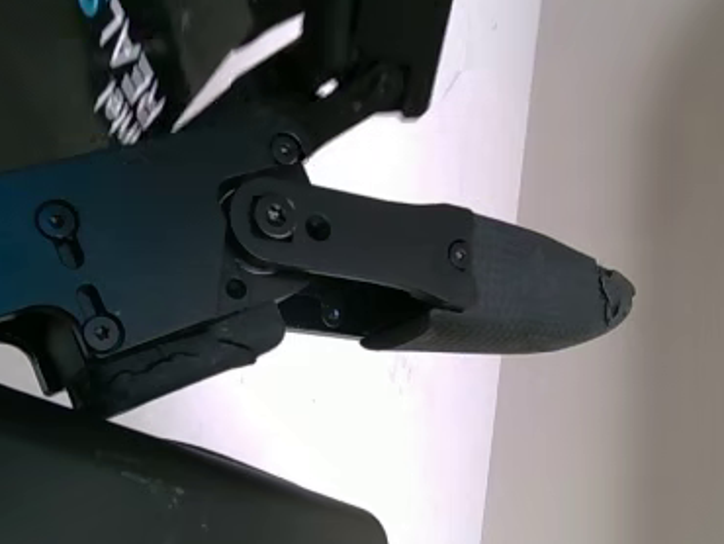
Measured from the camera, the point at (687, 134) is 84 cm away.
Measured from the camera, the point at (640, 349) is 78 cm away.
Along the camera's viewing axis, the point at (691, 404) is 75 cm out.
